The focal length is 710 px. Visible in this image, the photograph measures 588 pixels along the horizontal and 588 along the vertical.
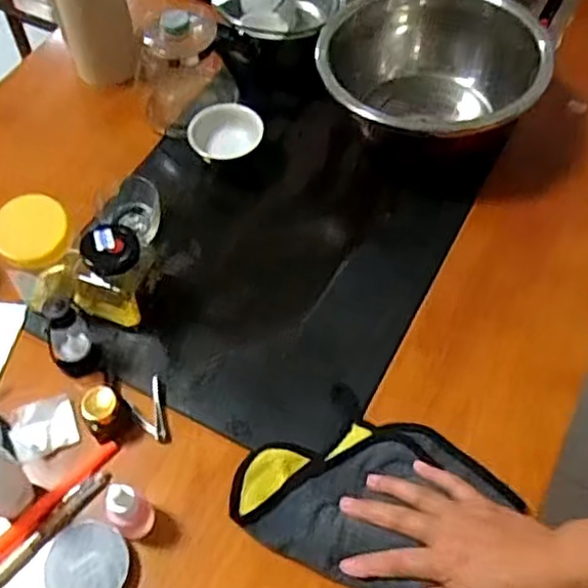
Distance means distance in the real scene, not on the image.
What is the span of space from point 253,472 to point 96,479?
0.139 m

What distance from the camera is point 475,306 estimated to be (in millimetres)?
715

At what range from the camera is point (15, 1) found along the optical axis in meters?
1.493

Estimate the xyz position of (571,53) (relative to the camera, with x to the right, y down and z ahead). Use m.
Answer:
(0.418, -0.364, 1.080)

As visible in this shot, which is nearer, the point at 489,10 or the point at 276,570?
the point at 276,570

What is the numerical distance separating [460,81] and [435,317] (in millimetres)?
334

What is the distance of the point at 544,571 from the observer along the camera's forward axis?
0.498 m

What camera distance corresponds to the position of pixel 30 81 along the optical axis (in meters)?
0.891

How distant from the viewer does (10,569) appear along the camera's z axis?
58.0 cm

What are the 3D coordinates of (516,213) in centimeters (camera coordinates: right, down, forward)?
(24.1, -8.8, 77.6)

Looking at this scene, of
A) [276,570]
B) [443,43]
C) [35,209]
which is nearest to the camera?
[276,570]

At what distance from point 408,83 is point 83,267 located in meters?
0.473

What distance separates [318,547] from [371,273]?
31.2 centimetres

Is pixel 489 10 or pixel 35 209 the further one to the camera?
pixel 489 10

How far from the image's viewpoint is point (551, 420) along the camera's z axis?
25.52 inches

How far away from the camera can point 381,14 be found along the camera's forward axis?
2.715 feet

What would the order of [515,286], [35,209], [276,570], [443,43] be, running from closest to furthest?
[276,570] → [35,209] → [515,286] → [443,43]

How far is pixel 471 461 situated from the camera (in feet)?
2.034

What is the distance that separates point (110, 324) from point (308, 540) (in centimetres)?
28.7

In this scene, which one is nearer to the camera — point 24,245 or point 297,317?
point 24,245

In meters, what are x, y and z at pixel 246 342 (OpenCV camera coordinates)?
(-0.048, 0.048, 0.706)

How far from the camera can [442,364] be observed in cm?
67.8

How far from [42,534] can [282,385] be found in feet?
0.809
